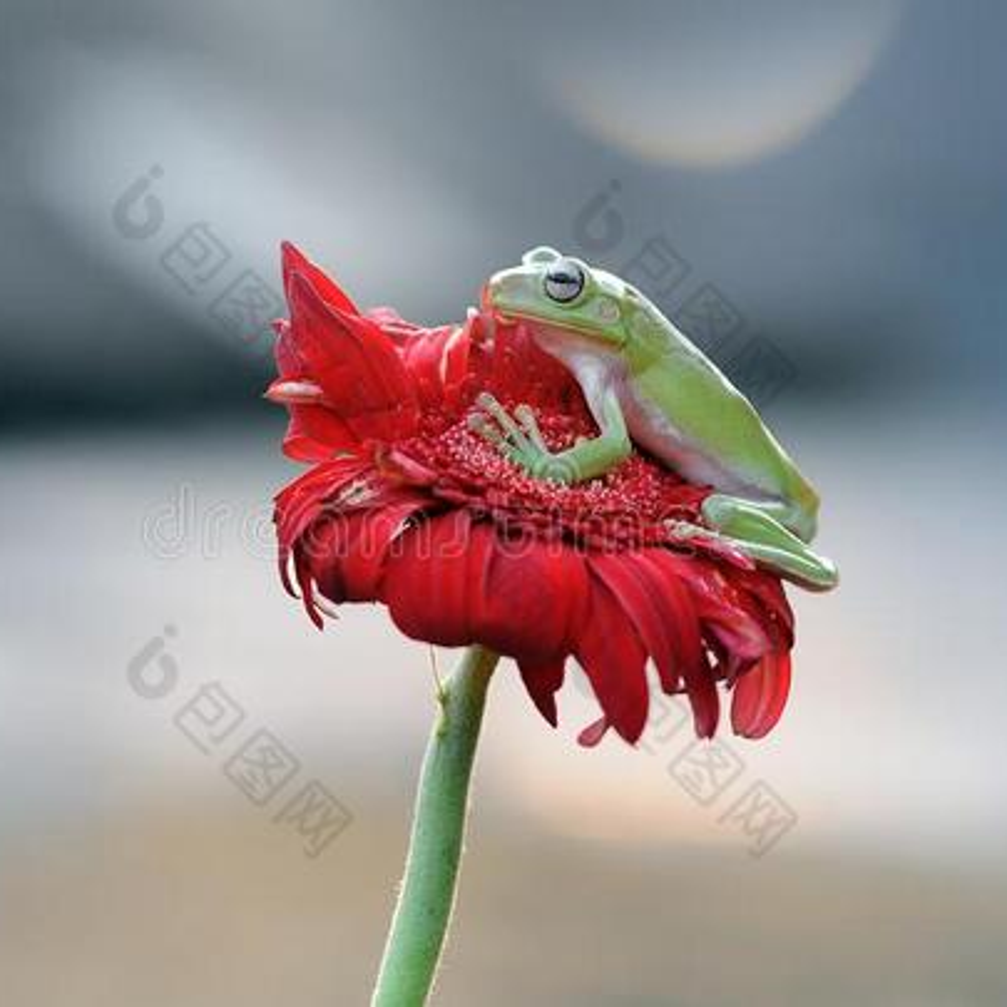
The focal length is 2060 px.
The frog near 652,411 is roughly 2.5 centimeters across.
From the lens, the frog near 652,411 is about 28.0 centimeters away.
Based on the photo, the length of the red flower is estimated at 7.4 centimeters.
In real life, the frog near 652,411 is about 6.2 centimeters long.
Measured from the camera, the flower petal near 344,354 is 25.7 centimeters away.
